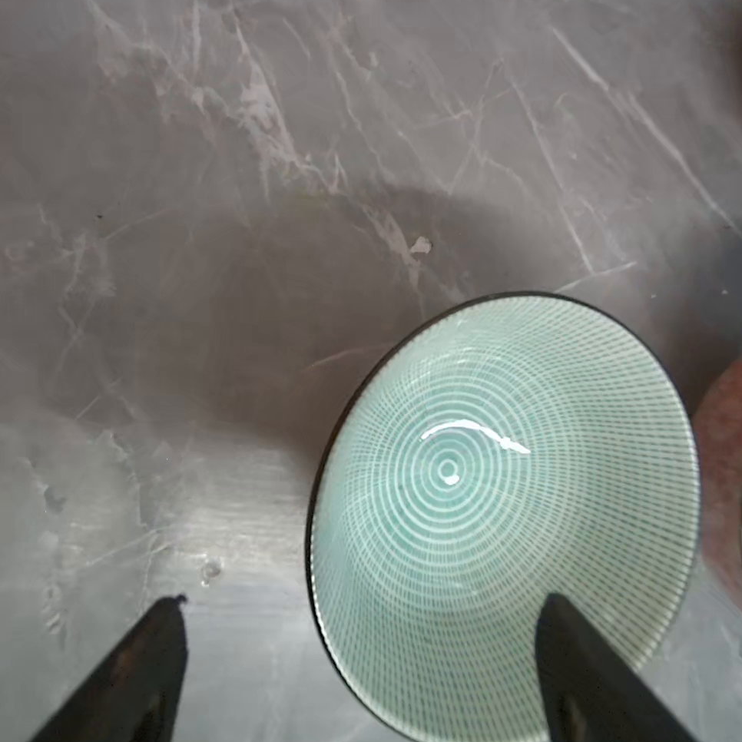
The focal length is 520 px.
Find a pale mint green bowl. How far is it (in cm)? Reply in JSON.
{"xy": [506, 485], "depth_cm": 18.4}
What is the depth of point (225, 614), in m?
0.171
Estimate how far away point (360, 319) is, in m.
0.177
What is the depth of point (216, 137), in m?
0.163
